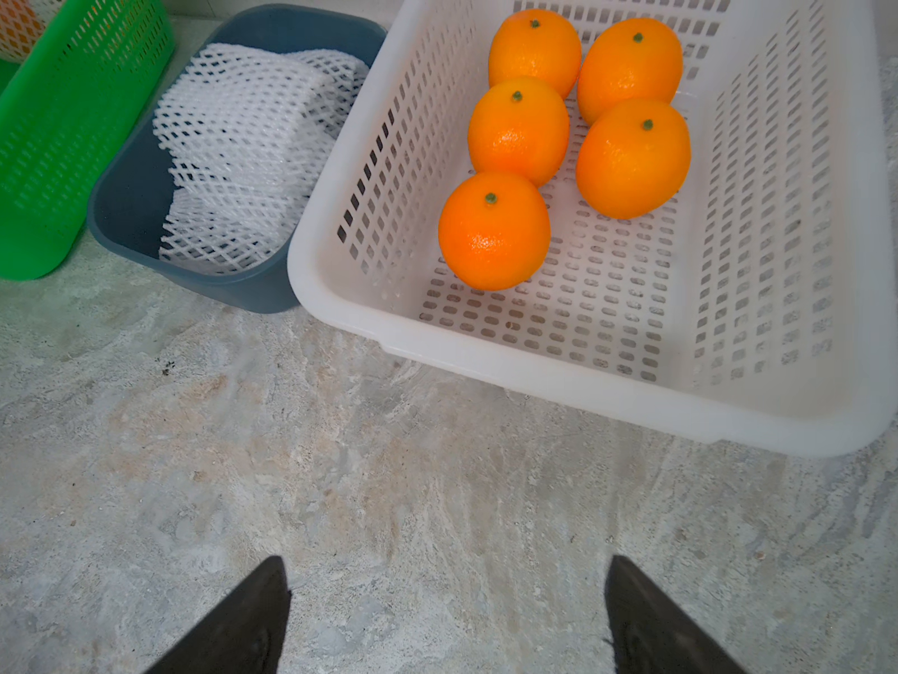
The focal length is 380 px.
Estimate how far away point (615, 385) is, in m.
0.156
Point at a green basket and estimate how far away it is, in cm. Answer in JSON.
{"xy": [25, 130], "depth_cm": 28.0}
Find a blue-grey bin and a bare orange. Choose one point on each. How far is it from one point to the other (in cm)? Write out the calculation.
Blue-grey bin: at (133, 190), depth ≈ 28.9 cm
Bare orange: at (519, 124), depth ≈ 26.4 cm
Difference in the image plane ≈ 29.1 cm
Depth difference = 28.9 - 26.4 = 2.5 cm
Straight-line distance = sqrt(difference in the image plane^2 + depth difference^2) = sqrt(29.1^2 + 2.5^2) = 29.2 cm
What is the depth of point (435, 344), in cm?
17.0
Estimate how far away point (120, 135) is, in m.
0.372
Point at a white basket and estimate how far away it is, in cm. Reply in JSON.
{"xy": [702, 321], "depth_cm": 25.3}
